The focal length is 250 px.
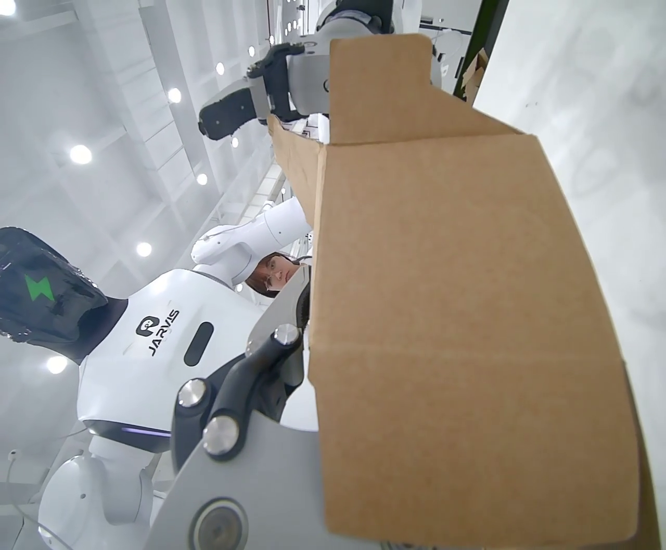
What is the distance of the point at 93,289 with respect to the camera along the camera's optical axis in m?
0.442

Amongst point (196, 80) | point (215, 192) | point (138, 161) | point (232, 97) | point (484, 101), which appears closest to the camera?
point (232, 97)

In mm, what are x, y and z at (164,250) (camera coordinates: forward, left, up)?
(4245, 2837, 252)

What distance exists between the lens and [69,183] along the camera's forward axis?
2.888 metres

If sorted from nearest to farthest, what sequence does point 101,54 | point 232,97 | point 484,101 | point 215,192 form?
1. point 232,97
2. point 484,101
3. point 101,54
4. point 215,192

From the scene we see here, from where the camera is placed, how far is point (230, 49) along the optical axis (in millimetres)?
4677

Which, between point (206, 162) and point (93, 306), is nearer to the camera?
point (93, 306)

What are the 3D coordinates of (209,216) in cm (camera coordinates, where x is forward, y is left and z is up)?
(510.9, 244.2, 100.2)

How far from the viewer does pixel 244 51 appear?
500.5cm

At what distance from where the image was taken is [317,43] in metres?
0.161

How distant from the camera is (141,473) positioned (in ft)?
1.132

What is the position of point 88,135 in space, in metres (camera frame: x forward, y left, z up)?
(3.022, 3.164, 1.723)

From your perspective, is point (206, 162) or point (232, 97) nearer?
point (232, 97)

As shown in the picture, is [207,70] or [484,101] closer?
[484,101]

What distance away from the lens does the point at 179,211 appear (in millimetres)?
4458

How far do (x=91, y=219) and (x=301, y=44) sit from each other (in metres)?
4.451

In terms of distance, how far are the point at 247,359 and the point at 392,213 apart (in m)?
0.060

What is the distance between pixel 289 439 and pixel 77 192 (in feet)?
14.681

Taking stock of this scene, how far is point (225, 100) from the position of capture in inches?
5.83

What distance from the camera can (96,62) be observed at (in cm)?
287.0

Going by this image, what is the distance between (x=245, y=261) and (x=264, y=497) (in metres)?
0.545

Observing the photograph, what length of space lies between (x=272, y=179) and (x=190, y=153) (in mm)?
2217

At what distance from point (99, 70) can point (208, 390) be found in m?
4.899
